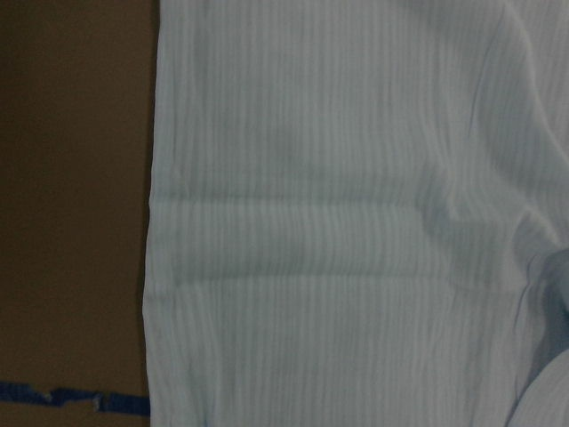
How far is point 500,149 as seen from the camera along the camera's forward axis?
0.239 m

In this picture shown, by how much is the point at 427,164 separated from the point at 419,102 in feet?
0.114

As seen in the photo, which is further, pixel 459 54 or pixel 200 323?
pixel 459 54

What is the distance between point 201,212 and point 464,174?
14.9cm

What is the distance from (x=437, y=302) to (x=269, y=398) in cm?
10.8

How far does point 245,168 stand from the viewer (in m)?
0.216

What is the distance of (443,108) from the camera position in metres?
0.234

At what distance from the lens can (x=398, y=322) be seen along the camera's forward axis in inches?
9.21

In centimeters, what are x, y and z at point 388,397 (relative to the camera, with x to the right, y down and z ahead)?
(5.9, 10.3, 23.5)

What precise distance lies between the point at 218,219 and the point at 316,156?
0.202ft

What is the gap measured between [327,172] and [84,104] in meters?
0.126

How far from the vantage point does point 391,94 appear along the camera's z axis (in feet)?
0.752

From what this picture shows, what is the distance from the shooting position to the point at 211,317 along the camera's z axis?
0.214 meters

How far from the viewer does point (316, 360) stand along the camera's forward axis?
225 mm

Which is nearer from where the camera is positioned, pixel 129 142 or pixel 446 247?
pixel 129 142

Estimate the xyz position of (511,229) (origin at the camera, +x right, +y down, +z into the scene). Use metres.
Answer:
(0.133, 0.008, 0.242)

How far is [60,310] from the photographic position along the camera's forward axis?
20.2cm

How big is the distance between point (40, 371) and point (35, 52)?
0.154m

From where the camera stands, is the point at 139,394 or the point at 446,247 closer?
the point at 139,394

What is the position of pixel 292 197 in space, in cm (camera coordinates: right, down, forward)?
(0.4, -1.0, 22.1)

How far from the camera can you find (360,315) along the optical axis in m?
0.229
